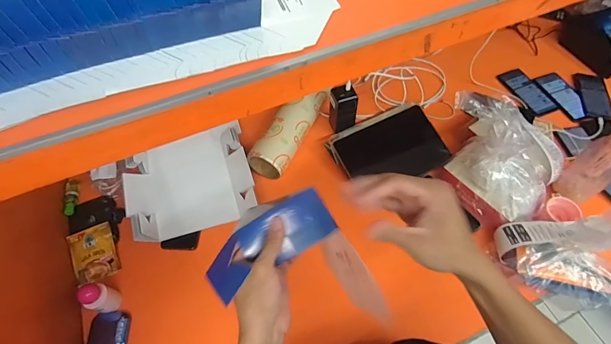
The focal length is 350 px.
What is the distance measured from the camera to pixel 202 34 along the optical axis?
1.507 feet

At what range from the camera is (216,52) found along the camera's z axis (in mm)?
457

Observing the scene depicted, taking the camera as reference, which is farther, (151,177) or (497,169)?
(151,177)

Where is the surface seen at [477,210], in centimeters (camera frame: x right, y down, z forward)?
(36.1, 8.1, 73.3)

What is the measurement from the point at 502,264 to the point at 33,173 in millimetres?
787

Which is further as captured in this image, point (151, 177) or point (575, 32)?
point (575, 32)

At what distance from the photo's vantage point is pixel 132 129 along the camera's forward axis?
1.453ft

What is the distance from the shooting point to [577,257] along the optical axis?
25.13 inches

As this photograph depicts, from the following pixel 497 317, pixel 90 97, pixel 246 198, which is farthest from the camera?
pixel 246 198

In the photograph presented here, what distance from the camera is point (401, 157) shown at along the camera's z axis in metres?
0.986

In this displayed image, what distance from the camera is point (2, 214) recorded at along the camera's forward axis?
56.3 centimetres

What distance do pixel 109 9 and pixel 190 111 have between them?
139 millimetres

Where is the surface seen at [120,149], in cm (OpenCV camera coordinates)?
(-23.9, -3.0, 44.9)

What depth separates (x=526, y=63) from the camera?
3.324ft

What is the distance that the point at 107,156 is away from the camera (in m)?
0.453

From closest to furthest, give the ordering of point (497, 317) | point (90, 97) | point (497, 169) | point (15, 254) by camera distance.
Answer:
point (497, 317)
point (90, 97)
point (15, 254)
point (497, 169)

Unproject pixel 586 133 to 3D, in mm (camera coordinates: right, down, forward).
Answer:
(713, -98, 882)

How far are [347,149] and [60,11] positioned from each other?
2.486 feet

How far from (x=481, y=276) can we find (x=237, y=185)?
0.589m

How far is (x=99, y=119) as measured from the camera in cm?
42.4

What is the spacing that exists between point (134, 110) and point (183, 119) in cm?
5.9

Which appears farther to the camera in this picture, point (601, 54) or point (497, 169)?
point (601, 54)

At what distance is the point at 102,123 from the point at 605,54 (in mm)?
1231
